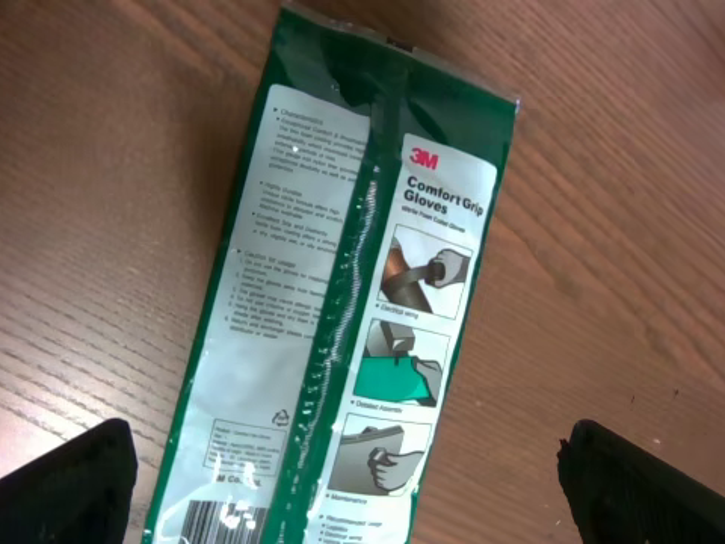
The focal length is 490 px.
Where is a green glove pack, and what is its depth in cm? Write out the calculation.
Location: (372, 166)
Opposite edges: (214, 272), (459, 335)
Size in the image = √((459 − 214)² + (335 − 272)²) = 253 px
Actual size ≈ 13.1 cm
Depth = focal length × actual size / size in the image = 490 × 13.1 / 253 = 25.4 cm
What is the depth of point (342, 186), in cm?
23.7
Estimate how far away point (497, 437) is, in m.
0.289
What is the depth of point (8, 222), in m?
0.208
